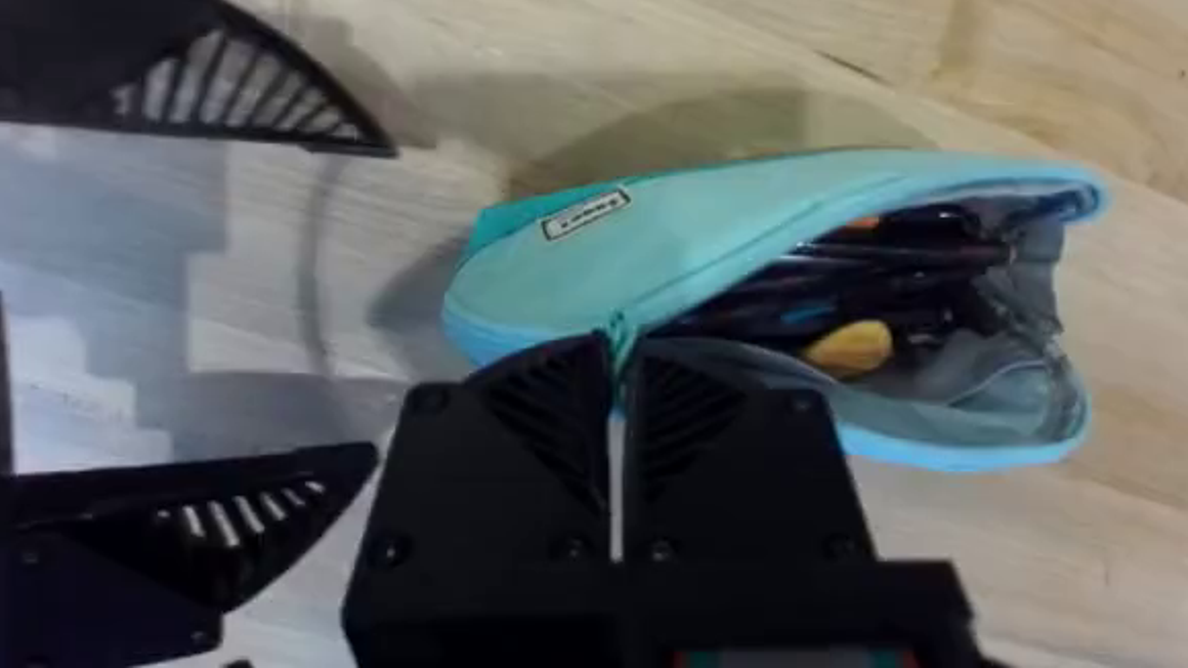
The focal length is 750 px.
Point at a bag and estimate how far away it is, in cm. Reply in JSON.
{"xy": [603, 257], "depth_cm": 22.3}
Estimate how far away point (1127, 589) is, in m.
0.378
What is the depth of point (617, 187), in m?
0.241
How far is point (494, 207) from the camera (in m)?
0.293
